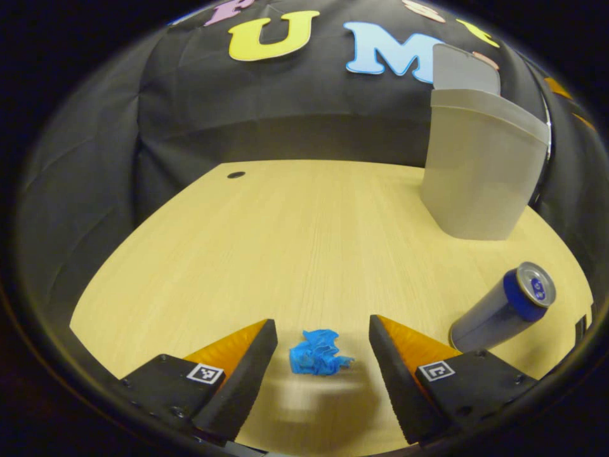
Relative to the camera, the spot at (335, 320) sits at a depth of 198 millimetres.
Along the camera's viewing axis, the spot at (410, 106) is 488 millimetres out.
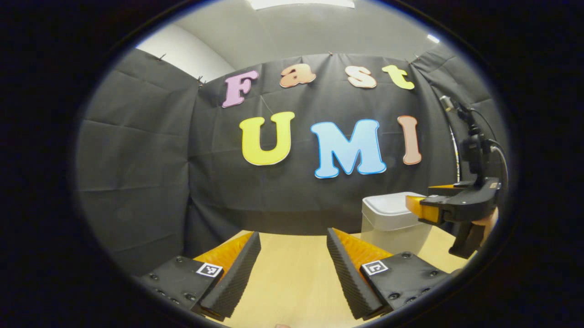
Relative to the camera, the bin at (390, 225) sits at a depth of 271 millimetres.
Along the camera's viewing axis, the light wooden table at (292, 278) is 394 millimetres out.
